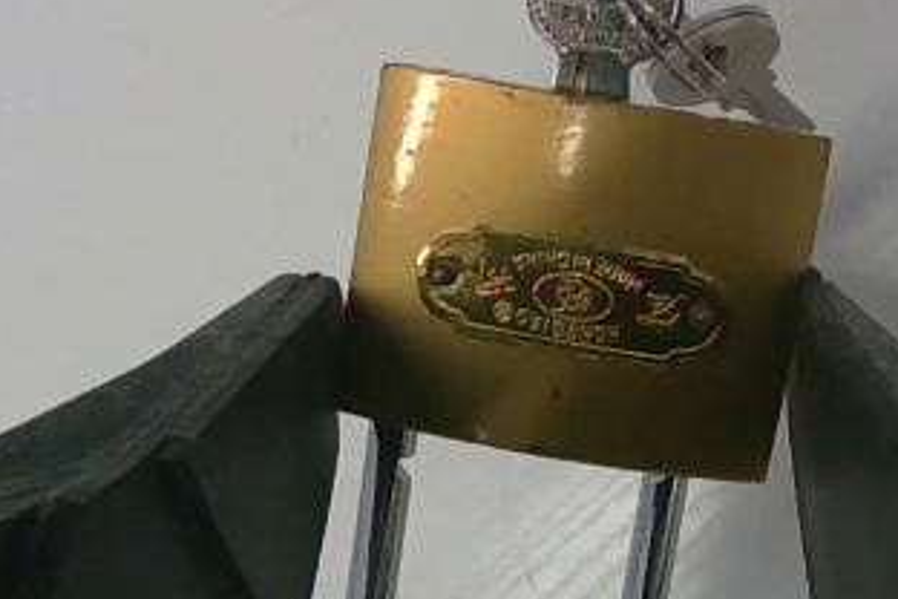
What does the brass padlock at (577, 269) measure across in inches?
2.1 inches
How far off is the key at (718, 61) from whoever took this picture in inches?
5.8 inches
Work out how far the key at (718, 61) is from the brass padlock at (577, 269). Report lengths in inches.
1.3 inches
